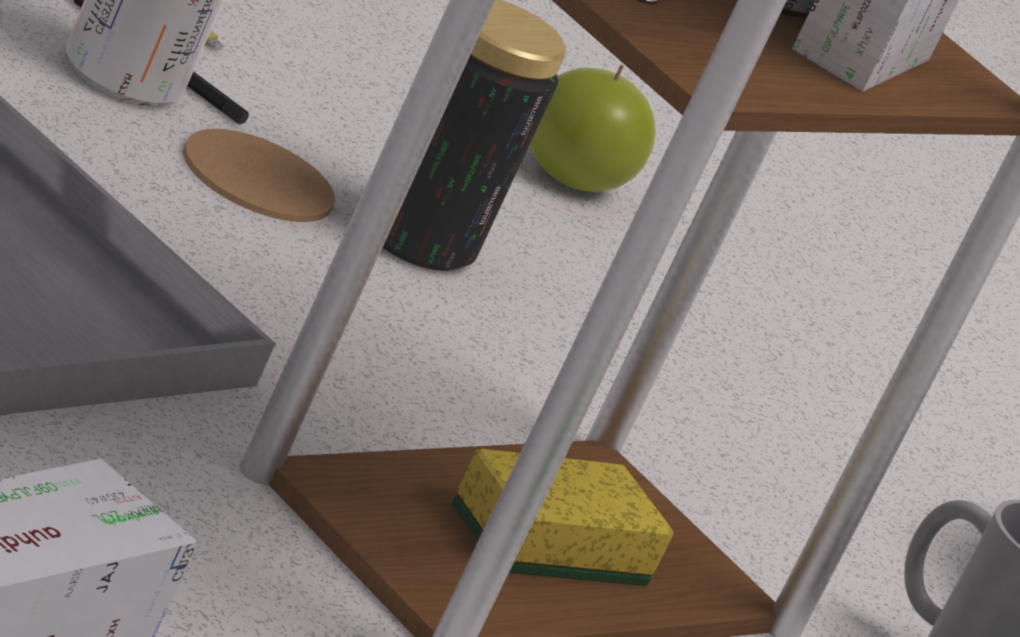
Prompt: Can you see whether point <687, 99> or point <591, 443> is farther from the camera?
Response: point <591, 443>

Prompt: camera to the sponge located at <574, 520> distance pls
Response: 2.29 m

Prompt: how far away is the mug located at <982, 579> from the camera in this shot
Response: 2.35 m

Prompt: Compare the depth of point <304, 464> and point <566, 102>; which is closer to the camera?
Response: point <304, 464>

Prompt: In this picture, how far from the camera is the coaster located at <259, 175>?
Response: 2.59 m

Prompt: Estimate depth: the jar located at <479, 141>.
Response: 2.54 m

Prompt: Tell me the distance between the mug located at <982, 579> and the jar located at <479, 141>.
Response: 0.39 m

